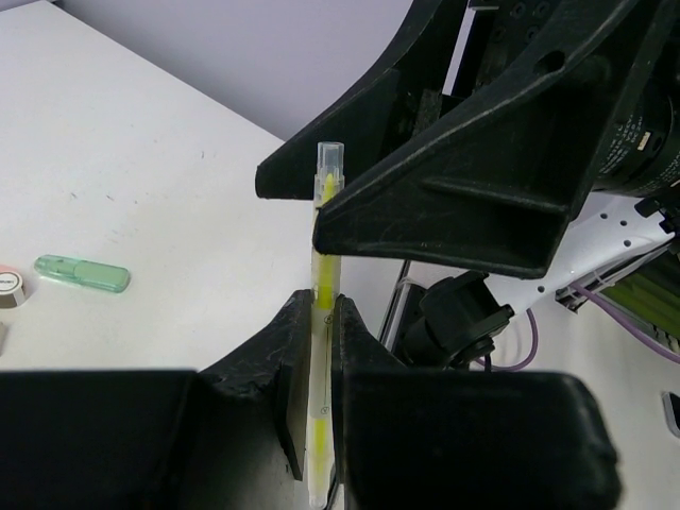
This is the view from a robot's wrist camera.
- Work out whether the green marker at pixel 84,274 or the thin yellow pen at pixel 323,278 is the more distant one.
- The green marker is further.
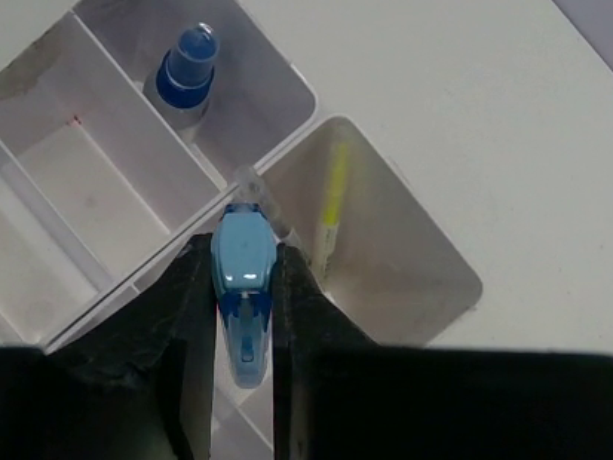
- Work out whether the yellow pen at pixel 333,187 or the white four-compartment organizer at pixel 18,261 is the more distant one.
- The white four-compartment organizer is further.
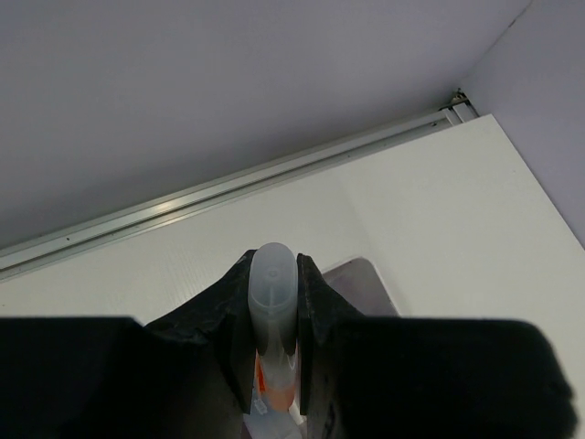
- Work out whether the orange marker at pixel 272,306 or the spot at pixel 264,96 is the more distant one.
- The spot at pixel 264,96 is further.
